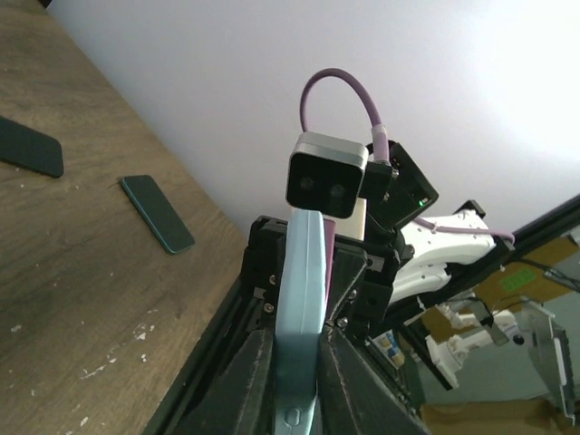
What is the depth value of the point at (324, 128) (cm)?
72.9 centimeters
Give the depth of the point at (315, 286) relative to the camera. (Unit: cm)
9.1 centimeters
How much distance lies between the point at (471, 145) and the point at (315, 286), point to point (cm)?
72.5 centimeters
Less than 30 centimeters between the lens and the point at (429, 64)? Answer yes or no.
no
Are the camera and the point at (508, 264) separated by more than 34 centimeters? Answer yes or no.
yes
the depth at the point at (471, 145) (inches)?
27.7 inches
